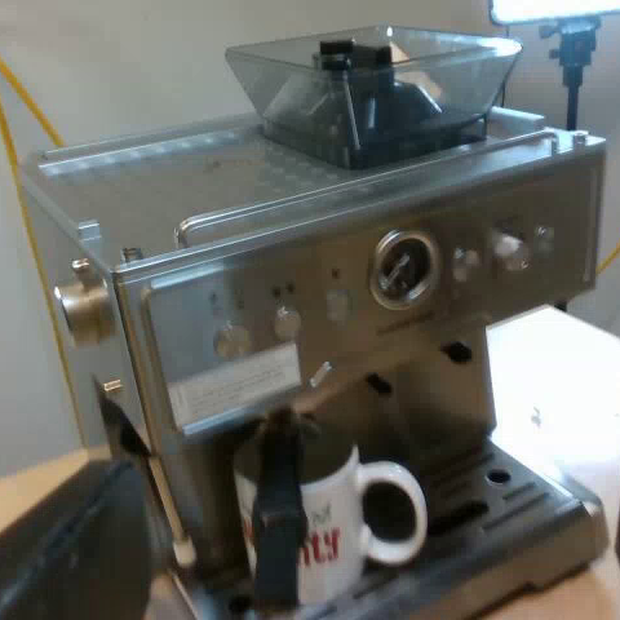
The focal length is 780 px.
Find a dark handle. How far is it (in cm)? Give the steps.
Position in the image: (277, 504)
Opposite edges: (252, 512), (304, 512)
Apparent size = 304 − 252 = 52 px
Real size ≈ 2.5 cm
Distance = focal length × real size / apparent size = 780 × 2.5 / 52 = 37.5 cm
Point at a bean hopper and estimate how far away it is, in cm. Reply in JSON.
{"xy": [367, 84], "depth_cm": 43.4}
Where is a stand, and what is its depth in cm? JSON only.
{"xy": [574, 39], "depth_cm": 124.8}
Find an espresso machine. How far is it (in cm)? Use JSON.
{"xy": [322, 297], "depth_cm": 40.3}
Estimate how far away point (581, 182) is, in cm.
47.0
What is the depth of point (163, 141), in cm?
53.5
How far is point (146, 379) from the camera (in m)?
0.368
